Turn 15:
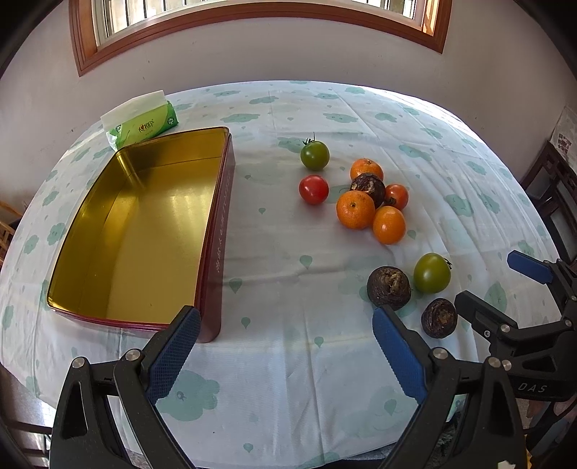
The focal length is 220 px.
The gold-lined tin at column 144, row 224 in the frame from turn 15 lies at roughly 217 millimeters from the camera.
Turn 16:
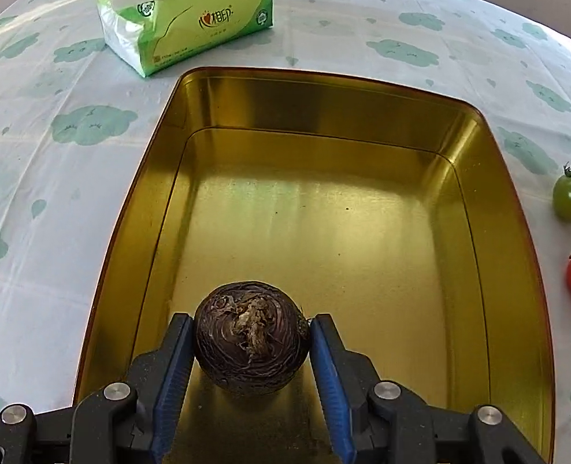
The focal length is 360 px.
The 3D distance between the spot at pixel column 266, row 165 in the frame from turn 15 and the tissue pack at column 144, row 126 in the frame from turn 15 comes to 255 millimeters.
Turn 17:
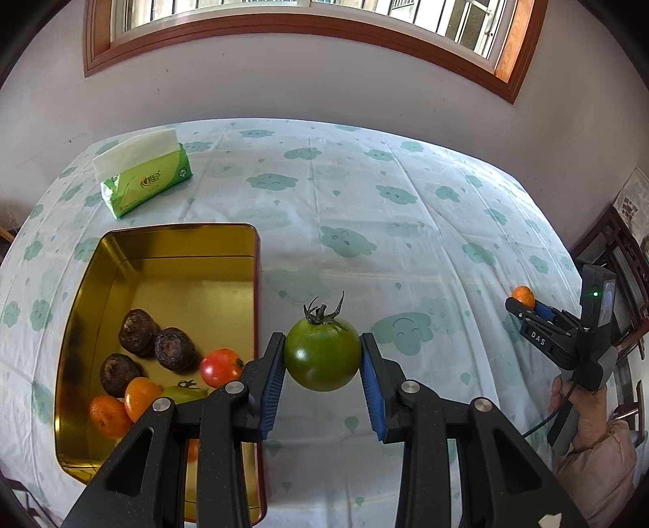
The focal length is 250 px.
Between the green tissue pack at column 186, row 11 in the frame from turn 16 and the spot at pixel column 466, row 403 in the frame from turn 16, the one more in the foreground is the spot at pixel column 466, row 403 in the frame from turn 16.
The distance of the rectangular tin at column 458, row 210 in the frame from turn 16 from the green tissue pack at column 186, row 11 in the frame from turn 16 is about 238 millimeters.
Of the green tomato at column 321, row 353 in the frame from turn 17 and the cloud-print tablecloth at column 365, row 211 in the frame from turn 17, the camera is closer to the green tomato.
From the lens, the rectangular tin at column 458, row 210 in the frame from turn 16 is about 202 millimeters away.
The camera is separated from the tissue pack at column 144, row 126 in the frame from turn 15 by 296 millimeters.
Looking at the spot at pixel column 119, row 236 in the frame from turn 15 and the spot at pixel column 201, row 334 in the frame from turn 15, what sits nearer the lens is the spot at pixel column 201, row 334 in the frame from turn 15.
